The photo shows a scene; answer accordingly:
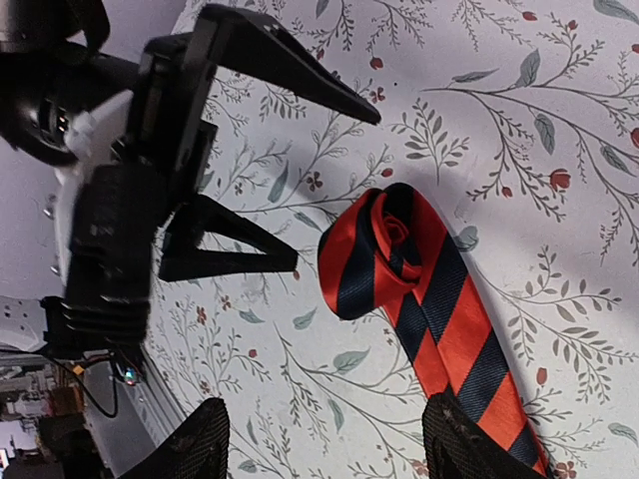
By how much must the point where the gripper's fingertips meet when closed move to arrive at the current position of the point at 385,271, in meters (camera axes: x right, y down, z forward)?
(0.028, -0.037, 0.059)

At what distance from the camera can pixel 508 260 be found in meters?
0.160

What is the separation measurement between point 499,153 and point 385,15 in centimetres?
13.7

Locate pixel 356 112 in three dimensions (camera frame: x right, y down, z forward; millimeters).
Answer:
(15, -53, 139)

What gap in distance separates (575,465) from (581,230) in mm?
129

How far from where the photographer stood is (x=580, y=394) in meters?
0.127

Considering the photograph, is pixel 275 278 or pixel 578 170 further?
pixel 275 278

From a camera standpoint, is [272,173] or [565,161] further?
[272,173]

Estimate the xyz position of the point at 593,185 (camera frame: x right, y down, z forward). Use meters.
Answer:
(0.137, -0.026, 0.133)

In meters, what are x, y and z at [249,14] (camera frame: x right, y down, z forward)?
(-0.027, -0.084, 0.108)

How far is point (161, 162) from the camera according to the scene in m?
0.135

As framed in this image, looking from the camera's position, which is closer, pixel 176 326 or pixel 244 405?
pixel 244 405

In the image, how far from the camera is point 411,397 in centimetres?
18.6

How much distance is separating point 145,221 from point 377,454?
206mm

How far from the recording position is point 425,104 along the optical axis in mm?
193

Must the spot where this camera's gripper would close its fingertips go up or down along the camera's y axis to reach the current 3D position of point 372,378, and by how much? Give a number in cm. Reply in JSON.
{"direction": "down", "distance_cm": 3.8}

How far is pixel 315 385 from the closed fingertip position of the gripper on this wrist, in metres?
0.149

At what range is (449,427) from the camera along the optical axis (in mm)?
72

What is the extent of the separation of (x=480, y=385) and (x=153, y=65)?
0.213 m

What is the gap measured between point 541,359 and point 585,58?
0.167 meters

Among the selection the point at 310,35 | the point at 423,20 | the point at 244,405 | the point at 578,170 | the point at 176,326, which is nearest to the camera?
the point at 578,170

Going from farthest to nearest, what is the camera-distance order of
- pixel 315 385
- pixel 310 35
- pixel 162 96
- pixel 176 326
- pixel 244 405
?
pixel 176 326
pixel 244 405
pixel 310 35
pixel 315 385
pixel 162 96

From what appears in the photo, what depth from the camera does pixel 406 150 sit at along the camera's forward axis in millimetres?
200

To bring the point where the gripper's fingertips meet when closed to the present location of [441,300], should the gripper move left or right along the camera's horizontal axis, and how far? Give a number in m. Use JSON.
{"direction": "right", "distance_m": 0.064}

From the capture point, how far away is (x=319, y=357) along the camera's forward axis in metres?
0.230

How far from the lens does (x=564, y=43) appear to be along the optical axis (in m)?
0.138
